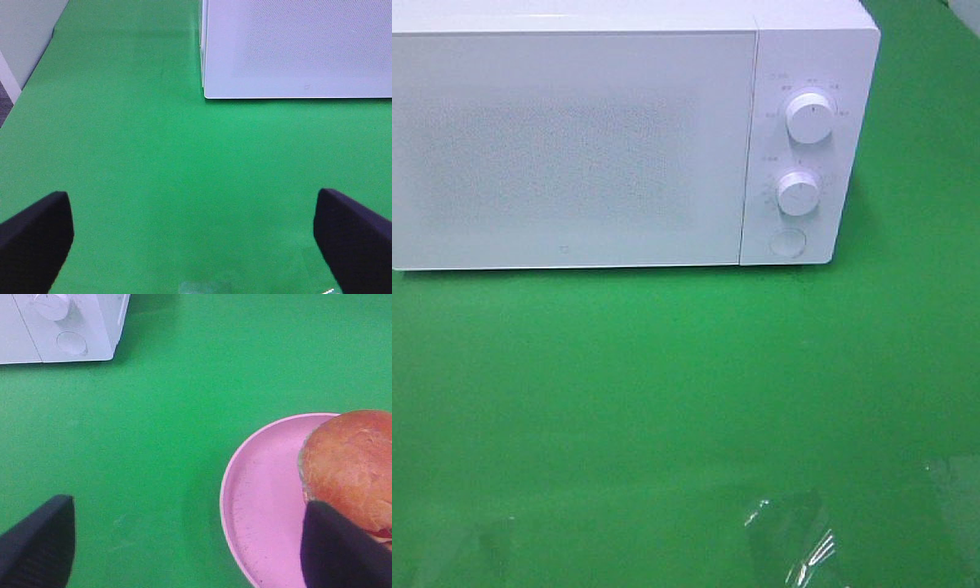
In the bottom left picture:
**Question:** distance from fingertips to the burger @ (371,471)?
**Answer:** 0.213 meters

